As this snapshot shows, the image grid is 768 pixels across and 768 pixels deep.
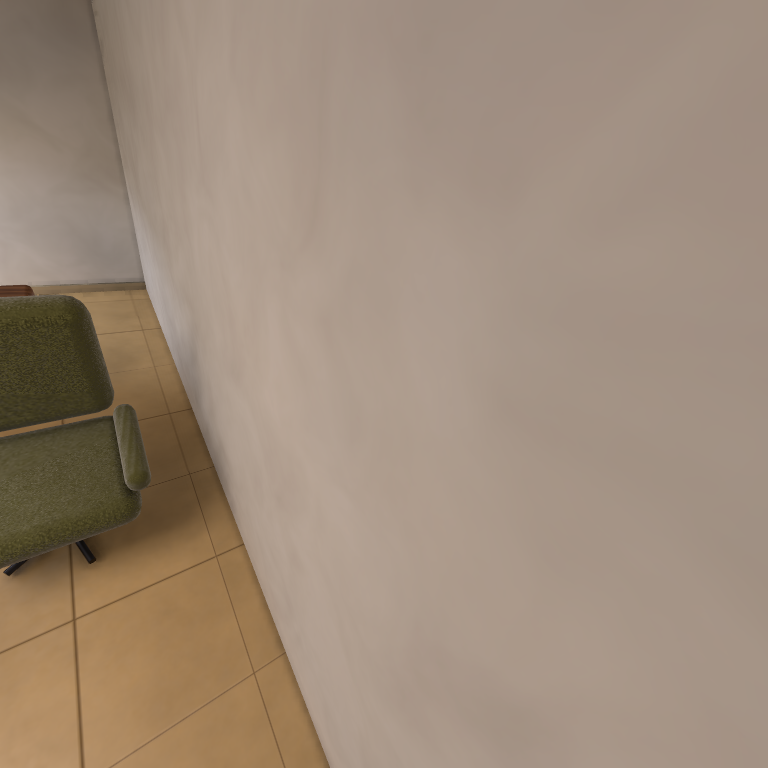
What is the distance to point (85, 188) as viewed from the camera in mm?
3141

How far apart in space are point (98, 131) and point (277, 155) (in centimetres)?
357.3

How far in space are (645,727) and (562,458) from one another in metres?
0.257

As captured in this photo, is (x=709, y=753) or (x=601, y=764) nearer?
(x=709, y=753)

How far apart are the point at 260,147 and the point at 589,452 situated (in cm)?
83.2

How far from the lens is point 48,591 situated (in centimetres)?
166.5

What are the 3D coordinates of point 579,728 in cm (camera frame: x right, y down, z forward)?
(21.4, 37.8, 39.0)

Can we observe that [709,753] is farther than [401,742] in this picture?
No

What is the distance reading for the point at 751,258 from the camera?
214 millimetres

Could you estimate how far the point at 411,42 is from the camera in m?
0.382

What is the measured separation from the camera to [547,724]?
1.400ft

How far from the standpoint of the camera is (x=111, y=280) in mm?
3667

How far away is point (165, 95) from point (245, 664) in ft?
7.821

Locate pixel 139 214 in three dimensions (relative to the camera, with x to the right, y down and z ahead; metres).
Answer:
(-1.995, -1.383, 2.899)

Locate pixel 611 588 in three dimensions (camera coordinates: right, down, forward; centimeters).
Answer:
(21.0, 18.8, 32.7)

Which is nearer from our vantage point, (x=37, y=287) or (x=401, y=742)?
(x=401, y=742)

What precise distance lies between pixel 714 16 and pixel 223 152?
3.407 ft

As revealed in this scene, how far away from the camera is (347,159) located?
0.515 meters

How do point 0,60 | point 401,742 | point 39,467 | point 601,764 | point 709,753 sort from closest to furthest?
point 709,753 → point 601,764 → point 401,742 → point 39,467 → point 0,60

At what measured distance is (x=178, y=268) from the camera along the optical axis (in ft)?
6.234

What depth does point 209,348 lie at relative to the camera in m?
1.661

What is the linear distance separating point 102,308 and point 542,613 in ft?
14.157

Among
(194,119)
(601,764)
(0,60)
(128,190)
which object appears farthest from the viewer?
(128,190)
